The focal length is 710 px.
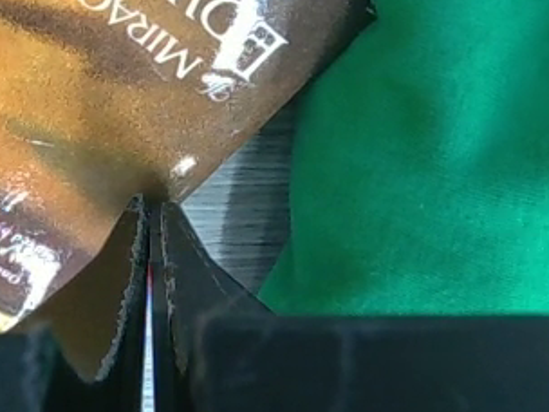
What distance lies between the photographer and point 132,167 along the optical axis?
145 mm

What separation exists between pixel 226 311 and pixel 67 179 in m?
0.067

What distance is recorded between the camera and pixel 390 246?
0.412 feet

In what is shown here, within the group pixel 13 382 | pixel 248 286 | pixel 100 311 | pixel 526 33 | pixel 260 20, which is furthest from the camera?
pixel 248 286

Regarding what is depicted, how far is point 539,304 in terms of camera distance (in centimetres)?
11.9

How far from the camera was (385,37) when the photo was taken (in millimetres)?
121

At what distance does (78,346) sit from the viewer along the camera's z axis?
7.7 centimetres

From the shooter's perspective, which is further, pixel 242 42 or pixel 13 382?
pixel 242 42

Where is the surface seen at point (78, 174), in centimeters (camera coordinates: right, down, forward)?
(-4.0, -0.6, 14.2)

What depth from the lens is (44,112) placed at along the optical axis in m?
0.131

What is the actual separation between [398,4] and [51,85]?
0.064 m

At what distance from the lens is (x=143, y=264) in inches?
4.41

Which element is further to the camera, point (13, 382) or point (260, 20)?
point (260, 20)

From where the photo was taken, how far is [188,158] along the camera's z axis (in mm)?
147

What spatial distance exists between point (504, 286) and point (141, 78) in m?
0.072

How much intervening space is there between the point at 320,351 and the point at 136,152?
0.371ft

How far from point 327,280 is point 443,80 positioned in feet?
0.143

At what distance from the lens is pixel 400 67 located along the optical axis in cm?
11.8

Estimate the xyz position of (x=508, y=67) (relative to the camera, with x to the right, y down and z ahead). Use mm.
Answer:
(35, -21, 112)

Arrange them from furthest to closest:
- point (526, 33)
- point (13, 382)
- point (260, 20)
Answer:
1. point (260, 20)
2. point (526, 33)
3. point (13, 382)

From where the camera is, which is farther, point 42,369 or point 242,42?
point 242,42

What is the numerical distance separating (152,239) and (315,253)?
3.2 centimetres

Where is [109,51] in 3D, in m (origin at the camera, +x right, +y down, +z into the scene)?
(-0.031, -0.029, 0.127)
